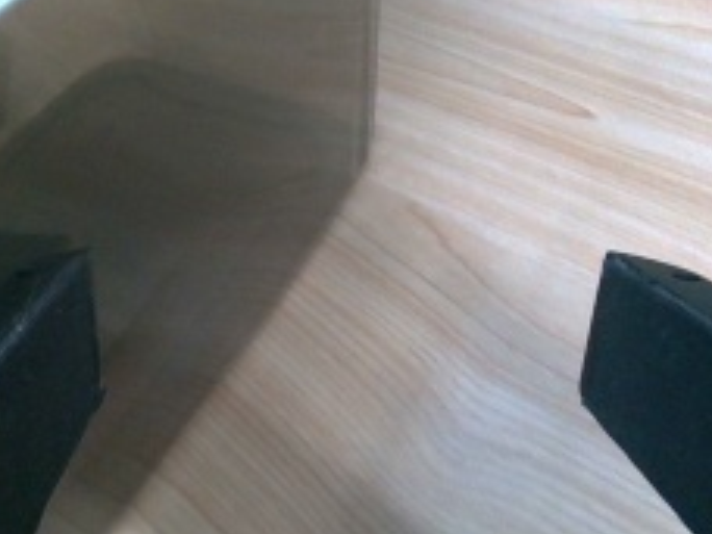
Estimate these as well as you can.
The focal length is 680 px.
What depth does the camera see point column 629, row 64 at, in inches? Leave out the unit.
8.8
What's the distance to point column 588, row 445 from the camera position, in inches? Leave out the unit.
6.1
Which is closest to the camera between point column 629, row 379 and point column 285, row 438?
point column 629, row 379
